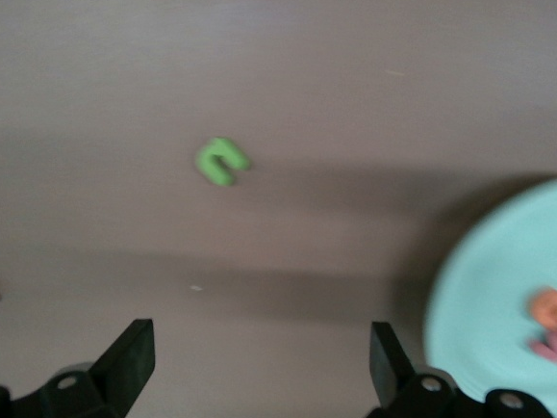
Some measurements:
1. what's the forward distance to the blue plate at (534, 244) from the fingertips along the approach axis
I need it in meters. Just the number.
0.080
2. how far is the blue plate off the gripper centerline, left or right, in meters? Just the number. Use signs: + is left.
-0.172
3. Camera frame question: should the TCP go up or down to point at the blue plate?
up
